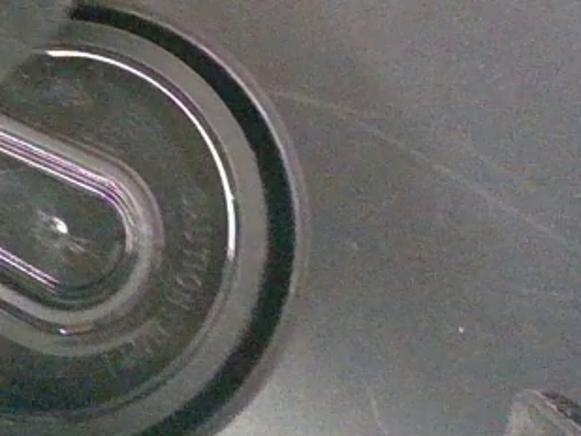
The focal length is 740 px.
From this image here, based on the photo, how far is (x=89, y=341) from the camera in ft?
0.382

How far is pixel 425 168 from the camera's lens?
25.2 cm

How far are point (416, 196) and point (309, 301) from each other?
49 millimetres

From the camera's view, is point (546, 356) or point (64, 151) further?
point (546, 356)

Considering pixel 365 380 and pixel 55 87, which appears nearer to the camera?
pixel 55 87

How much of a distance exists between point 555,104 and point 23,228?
0.197m

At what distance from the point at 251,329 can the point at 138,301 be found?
22 millimetres

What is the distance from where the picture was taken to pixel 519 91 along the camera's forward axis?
0.848ft

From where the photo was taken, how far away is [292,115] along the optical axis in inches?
9.74

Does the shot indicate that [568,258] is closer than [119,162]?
No

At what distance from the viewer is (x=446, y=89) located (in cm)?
25.5

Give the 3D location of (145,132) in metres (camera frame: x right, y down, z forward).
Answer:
(-0.024, -0.014, 0.120)

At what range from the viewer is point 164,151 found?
12.0cm

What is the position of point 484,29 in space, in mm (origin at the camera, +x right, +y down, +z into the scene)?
(64, -64, 258)

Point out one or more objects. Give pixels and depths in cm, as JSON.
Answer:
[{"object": "black sip lid", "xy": [59, 265], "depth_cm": 11.9}]

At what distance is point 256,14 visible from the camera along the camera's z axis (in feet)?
0.814

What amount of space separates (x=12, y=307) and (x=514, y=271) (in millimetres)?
181

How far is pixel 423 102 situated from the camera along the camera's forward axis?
9.99 inches
